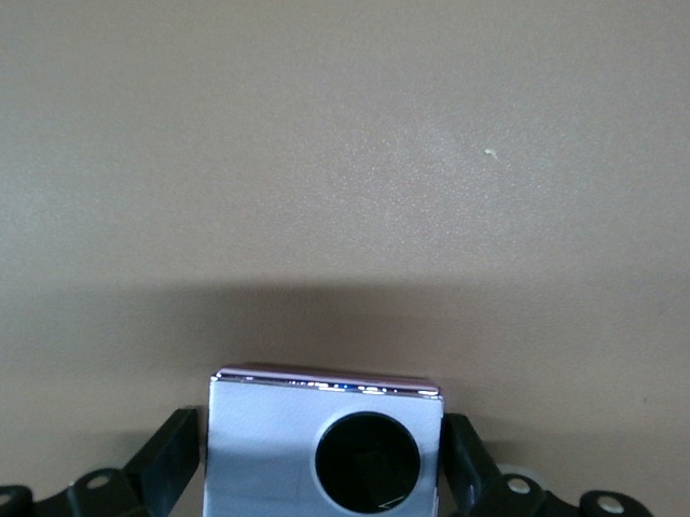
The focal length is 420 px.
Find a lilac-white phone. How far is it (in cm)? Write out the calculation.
Position in the image: (325, 442)
Edge pixels: (208, 439), (437, 451)
Apparent size = sqrt((437 - 208)^2 + (451 - 439)^2) = 229 px
Real size ≈ 7.1 cm
Depth = focal length * real size / apparent size = 420 * 7.1 / 229 = 13.0 cm
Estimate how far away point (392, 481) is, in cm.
12.6
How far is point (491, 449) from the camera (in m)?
0.141
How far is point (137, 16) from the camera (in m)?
0.142
